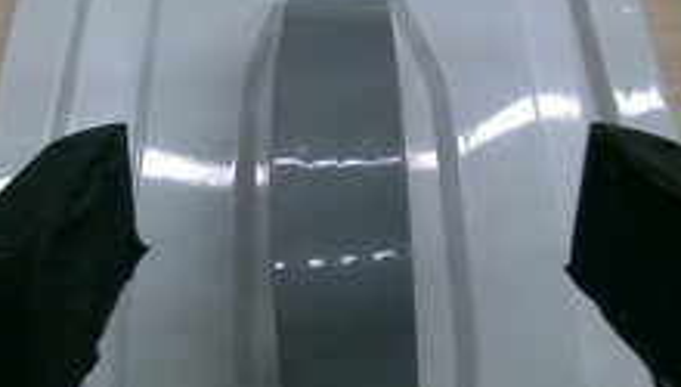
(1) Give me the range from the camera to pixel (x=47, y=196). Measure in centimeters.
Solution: 7.6 centimeters
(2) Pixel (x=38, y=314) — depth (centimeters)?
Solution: 6.8 centimeters
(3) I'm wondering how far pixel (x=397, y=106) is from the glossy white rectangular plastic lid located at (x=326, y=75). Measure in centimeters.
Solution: 1.6 centimeters
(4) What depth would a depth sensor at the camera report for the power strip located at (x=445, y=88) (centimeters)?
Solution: I don't see the power strip anywhere in the frame.
